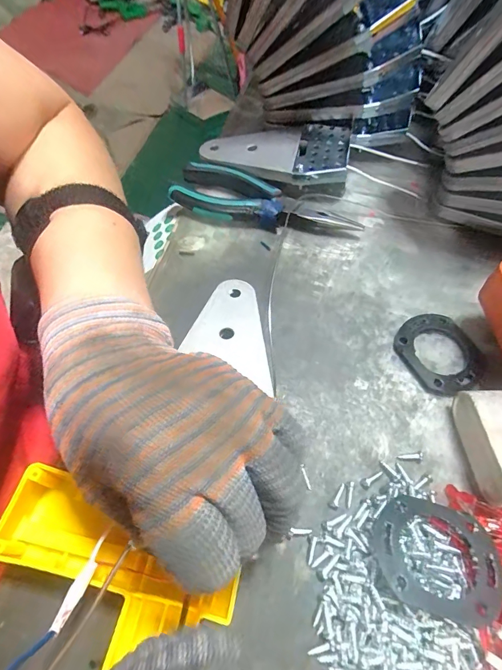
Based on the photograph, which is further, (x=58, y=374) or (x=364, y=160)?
(x=364, y=160)

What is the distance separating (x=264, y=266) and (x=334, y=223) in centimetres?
6.9

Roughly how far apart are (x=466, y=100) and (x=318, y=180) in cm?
11.5

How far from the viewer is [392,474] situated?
8.51 inches

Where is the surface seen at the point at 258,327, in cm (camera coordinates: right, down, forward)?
(0.5, -0.5, 25.0)

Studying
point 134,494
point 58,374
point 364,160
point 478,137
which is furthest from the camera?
point 364,160

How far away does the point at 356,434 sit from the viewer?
231 millimetres

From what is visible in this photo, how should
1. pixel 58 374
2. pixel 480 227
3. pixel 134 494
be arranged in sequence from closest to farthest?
pixel 134 494, pixel 58 374, pixel 480 227

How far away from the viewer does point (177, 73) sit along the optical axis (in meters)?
1.747

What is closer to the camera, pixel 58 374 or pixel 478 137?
pixel 58 374

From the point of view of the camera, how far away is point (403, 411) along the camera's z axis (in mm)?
239

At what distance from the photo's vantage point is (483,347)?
0.262 m

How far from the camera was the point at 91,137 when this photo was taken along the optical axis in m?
0.278

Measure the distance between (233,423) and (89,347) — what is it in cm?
7.4

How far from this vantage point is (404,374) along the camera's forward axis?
0.252 m

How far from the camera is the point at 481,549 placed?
0.183 metres

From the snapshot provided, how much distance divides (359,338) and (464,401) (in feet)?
0.249

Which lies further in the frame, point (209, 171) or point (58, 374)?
point (209, 171)

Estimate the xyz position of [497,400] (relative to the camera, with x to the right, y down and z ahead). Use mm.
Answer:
(142, 38, 216)

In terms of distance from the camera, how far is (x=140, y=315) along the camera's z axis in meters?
0.191

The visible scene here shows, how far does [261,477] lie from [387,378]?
0.140 m

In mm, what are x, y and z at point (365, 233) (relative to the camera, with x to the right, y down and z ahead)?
(95, -84, 313)
